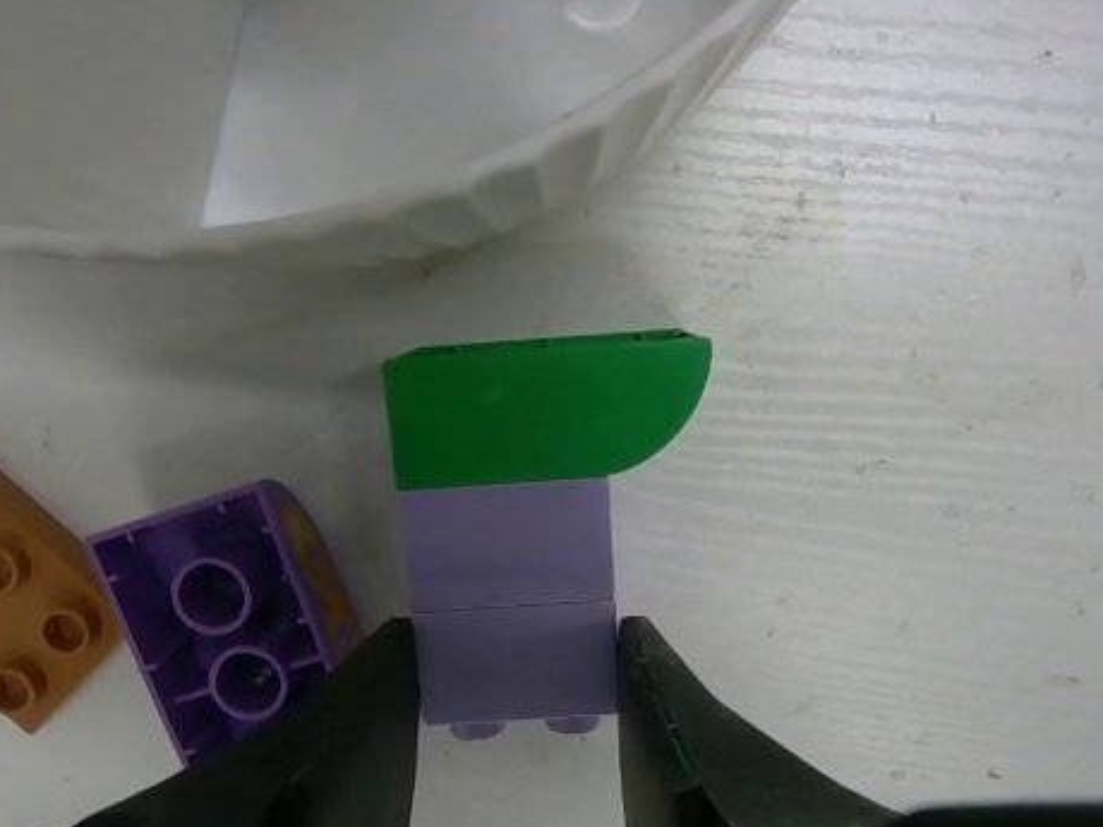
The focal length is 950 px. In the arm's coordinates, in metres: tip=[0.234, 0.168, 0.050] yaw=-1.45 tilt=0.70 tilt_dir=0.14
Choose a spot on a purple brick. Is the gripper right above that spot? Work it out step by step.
Purple brick: pixel (226, 593)
Going straight down, the gripper lands at: (520, 639)
Error right in the image ≈ -0.051 m
Error up in the image ≈ 0.005 m
Image right, in the arm's axes = (cos(yaw), sin(yaw)) = (cos(-1.45), sin(-1.45)) = (0.121, -0.993)
Image up, in the arm's axes = (-sin(yaw), cos(yaw)) = (0.993, 0.121)
Move = error right × image right + error up × image up = -0.051 × (0.121, -0.993) + 0.005 × (0.993, 0.121) = (-0.001, 0.051) m
Target = tip + move = (0.234, 0.168) + (-0.001, 0.051) = (0.233, 0.219) m
Length of the move = √((-0.001)² + 0.051²) = 0.051 m
Lined up (within 0.02 m)? 0.051 ≥ 0.02, so no
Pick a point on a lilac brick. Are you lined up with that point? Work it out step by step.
Lilac brick: pixel (504, 665)
Going straight down, the gripper lands at: (520, 639)
Error right in the image ≈ -0.002 m
Error up in the image ≈ -0.003 m
Image right, in the arm's axes = (cos(yaw), sin(yaw)) = (cos(-1.45), sin(-1.45)) = (0.121, -0.993)
Image up, in the arm's axes = (-sin(yaw), cos(yaw)) = (0.993, 0.121)
Move = error right × image right + error up × image up = -0.002 × (0.121, -0.993) + (-0.003) × (0.993, 0.121) = (-0.003, 0.002) m
Target = tip + move = (0.234, 0.168) + (-0.003, 0.002) = (0.231, 0.170) m
Length of the move = √((-0.003)² + 0.002²) = 0.004 m
Lined up (within 0.02 m)? 0.004 < 0.02, so yes
